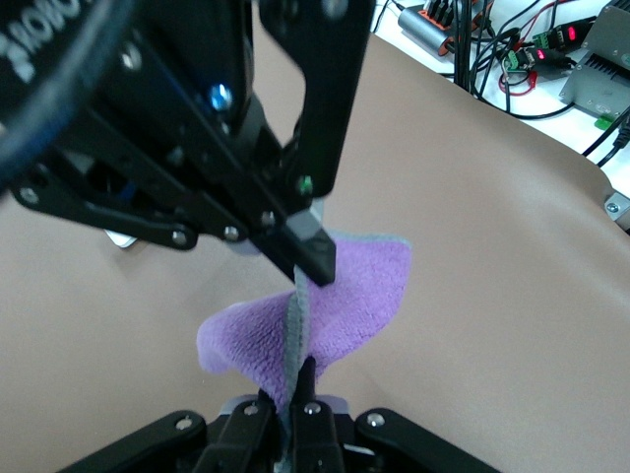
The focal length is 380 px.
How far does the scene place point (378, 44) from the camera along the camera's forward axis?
0.602 m

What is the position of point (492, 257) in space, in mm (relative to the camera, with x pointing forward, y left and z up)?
(430, -199, -22)

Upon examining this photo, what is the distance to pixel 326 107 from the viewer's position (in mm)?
103

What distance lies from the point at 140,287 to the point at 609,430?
52.8 cm

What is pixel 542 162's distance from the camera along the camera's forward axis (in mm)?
464

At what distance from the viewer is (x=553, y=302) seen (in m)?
0.400

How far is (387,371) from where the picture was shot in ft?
1.309

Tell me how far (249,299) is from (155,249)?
0.510 ft

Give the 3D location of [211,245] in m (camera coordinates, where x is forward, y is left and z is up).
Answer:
(0.497, 0.138, -0.010)

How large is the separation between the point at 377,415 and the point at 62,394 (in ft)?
1.575

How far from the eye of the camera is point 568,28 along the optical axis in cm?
53.7

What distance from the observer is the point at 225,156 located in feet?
0.347

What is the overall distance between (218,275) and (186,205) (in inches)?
14.54

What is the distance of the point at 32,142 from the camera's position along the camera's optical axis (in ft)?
0.286

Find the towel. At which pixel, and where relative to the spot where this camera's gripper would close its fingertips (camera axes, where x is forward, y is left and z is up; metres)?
[354, 296], offset (0.022, -0.029, 0.031)

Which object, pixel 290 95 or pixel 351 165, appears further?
pixel 290 95

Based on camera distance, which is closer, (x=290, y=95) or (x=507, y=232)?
(x=507, y=232)

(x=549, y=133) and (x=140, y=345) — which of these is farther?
(x=549, y=133)
